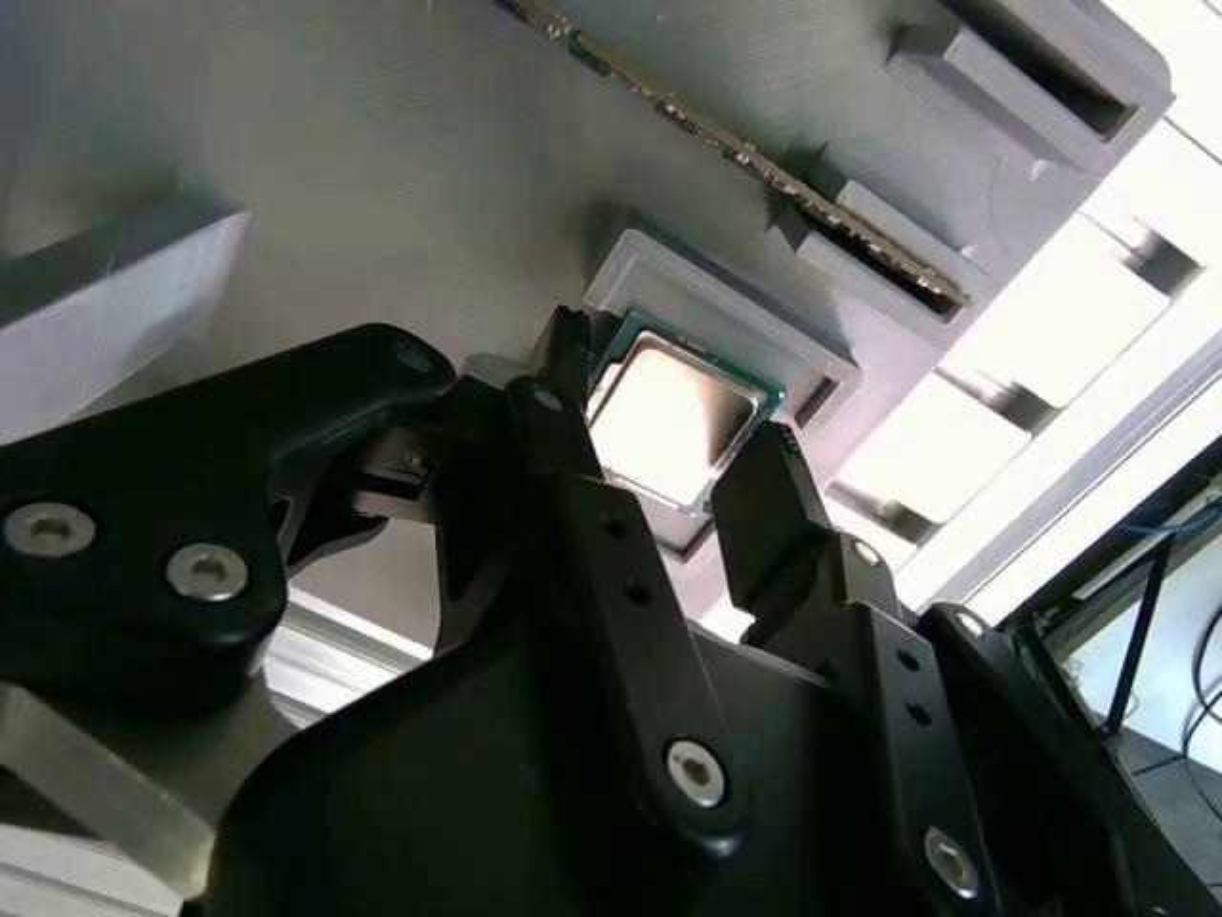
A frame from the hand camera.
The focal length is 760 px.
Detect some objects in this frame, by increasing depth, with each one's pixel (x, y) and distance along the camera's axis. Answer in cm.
- gray metal block: [1077, 44]; 11.2 cm
- gray metal block: [955, 71]; 11.7 cm
- gray metal block: [83, 314]; 11.8 cm
- gray plastic slot holder: [1070, 98]; 11.9 cm
- gray metal block: [854, 195]; 12.4 cm
- gray metal block: [839, 268]; 13.0 cm
- gray metal block: [648, 270]; 14.5 cm

